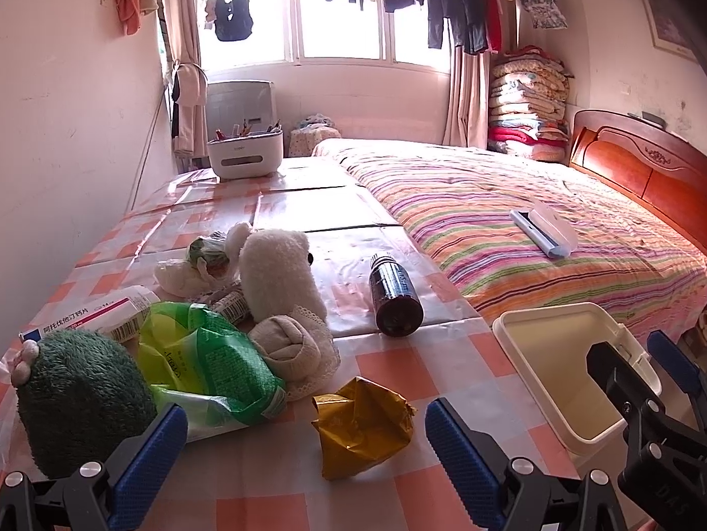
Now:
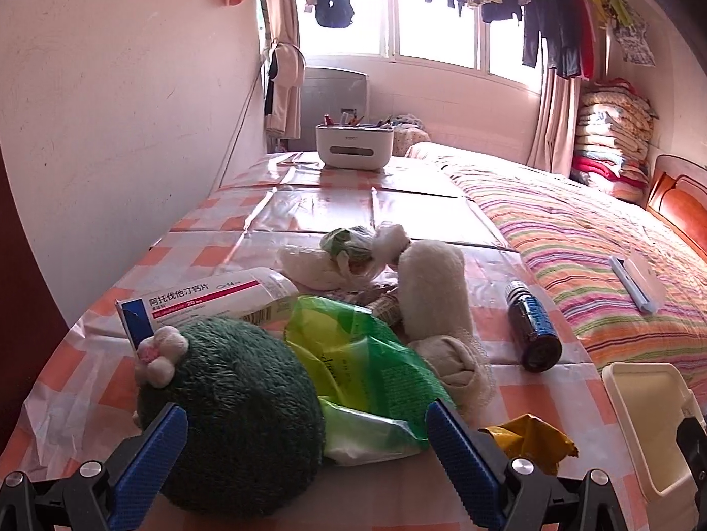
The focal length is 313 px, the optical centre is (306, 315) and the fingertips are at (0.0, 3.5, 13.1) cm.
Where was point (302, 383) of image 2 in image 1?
[121, 370]
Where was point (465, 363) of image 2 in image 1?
[291, 337]
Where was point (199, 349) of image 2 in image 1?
[45, 352]
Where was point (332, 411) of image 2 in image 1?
[162, 394]
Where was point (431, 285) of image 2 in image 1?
[262, 272]
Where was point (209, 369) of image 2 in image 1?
[49, 365]
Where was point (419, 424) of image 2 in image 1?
[240, 399]
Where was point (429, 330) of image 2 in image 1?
[266, 314]
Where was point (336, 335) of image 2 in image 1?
[176, 332]
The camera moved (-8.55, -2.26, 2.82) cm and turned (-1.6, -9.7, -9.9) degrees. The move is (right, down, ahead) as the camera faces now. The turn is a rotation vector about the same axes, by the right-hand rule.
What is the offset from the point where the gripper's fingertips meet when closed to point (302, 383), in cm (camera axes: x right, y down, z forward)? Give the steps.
Same point in image 1: (121, 370)
Lens distortion: too large to triangulate
Depth ≈ 15.5 cm
Right of the camera = (x - centre x) * depth / focal length = (302 - 306) * 15.5 / 313 = -0.2 cm
Down from the camera = (y - centre y) * depth / focal length = (383 - 315) * 15.5 / 313 = 3.4 cm
From the fingertips = (right, down, depth) - fingertips = (-0.2, 3.4, 15.5) - (0.0, 3.5, 13.1) = (-0.2, -0.1, 2.4) cm
If I closed now, would that point be between the fingertips? no
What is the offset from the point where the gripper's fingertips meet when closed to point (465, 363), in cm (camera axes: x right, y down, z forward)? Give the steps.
Same point in image 1: (291, 337)
Lens distortion: too large to triangulate
Depth ≈ 19.6 cm
Right of the camera ≈ 11.1 cm
Down from the camera ≈ 3.3 cm
From the fingertips = (right, down, depth) - fingertips = (11.1, 3.3, 19.6) - (0.0, 3.5, 13.1) = (11.1, -0.2, 6.5) cm
If I closed now, would that point be between the fingertips? no
